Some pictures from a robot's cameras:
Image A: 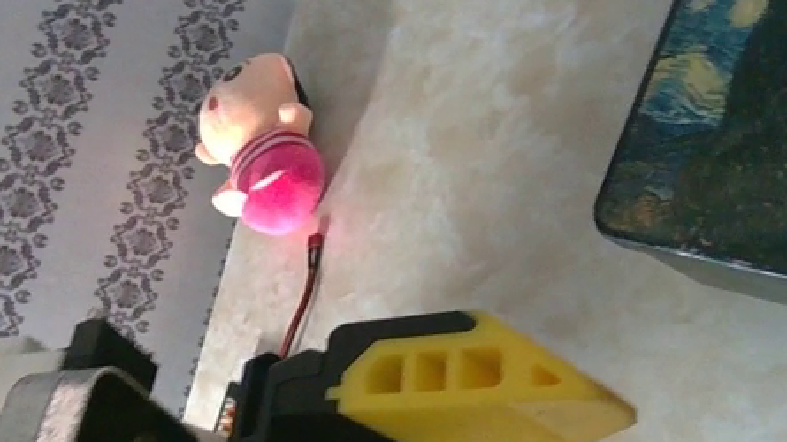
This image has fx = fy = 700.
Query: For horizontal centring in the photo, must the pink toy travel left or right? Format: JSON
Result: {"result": "right"}
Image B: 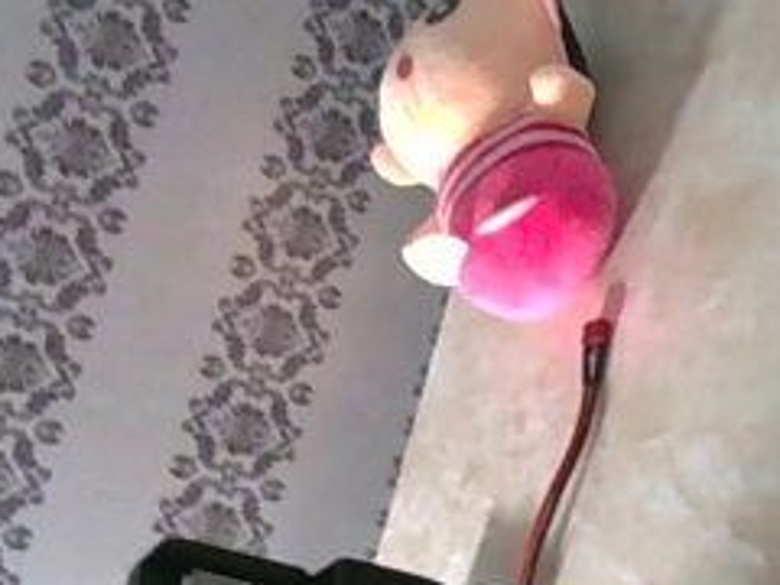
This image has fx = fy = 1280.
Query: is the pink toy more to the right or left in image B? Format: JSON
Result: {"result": "right"}
